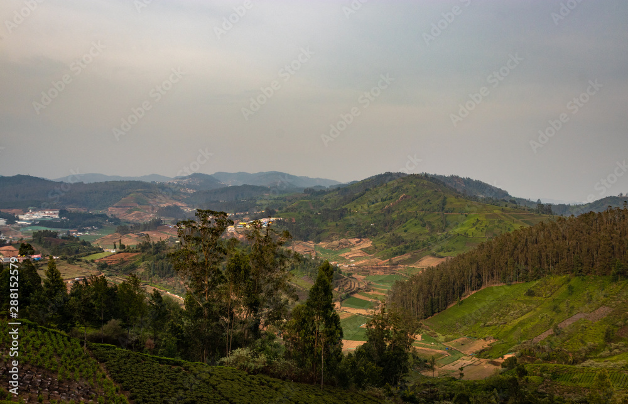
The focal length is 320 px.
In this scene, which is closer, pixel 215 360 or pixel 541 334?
pixel 215 360

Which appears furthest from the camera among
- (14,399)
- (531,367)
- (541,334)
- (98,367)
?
(541,334)

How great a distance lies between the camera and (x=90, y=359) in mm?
28516

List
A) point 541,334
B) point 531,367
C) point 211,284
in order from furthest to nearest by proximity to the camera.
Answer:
1. point 541,334
2. point 531,367
3. point 211,284

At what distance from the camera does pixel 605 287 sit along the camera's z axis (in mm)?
77438

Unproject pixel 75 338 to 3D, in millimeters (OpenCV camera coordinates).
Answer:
(-24664, 14168, 33375)

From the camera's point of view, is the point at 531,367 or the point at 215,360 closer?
the point at 215,360

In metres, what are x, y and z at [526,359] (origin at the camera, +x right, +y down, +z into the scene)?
(37.76, 28.00, 57.28)

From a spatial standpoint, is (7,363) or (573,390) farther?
(573,390)

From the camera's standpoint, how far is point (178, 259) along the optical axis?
37844mm

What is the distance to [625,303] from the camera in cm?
6681

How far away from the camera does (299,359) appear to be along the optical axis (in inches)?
1561

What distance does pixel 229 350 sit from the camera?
38.7 meters

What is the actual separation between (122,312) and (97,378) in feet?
75.8

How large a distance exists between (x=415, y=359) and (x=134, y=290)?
4989 centimetres

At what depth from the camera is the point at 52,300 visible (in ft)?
128

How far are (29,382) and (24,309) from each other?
2734cm

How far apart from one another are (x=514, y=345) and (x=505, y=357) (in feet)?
15.2

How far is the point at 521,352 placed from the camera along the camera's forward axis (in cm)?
5956

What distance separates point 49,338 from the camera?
31078 millimetres

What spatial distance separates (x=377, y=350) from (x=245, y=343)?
67.7ft

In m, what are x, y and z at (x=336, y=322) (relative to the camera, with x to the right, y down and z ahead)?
(2.57, 13.88, 37.12)

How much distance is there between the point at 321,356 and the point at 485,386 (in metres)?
27.1
